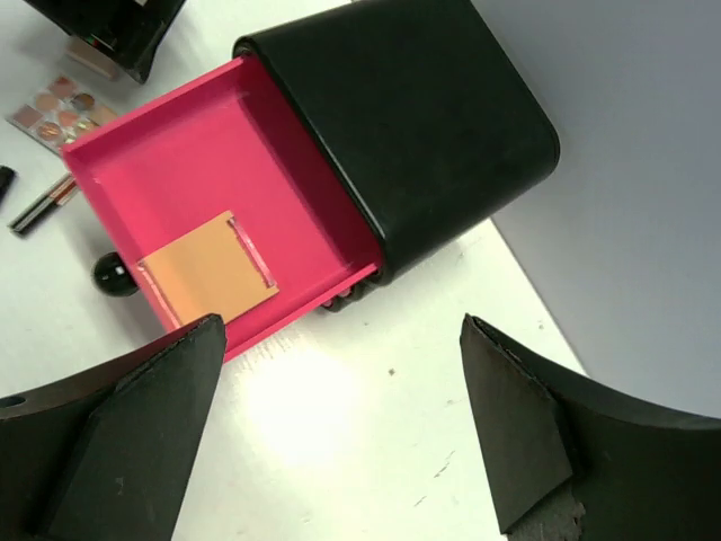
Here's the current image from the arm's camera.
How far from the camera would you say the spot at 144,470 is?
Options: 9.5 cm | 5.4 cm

9.5 cm

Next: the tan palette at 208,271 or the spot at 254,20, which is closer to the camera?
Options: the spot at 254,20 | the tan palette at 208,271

the tan palette at 208,271

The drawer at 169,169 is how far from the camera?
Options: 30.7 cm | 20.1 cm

30.7 cm

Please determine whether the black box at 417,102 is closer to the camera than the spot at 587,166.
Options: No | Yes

Yes

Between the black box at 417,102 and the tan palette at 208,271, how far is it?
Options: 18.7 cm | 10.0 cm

18.7 cm

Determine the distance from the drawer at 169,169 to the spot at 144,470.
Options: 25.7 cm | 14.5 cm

25.7 cm

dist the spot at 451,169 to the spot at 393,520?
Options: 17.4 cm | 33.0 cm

33.0 cm

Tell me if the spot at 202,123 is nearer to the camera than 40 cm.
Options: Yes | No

Yes

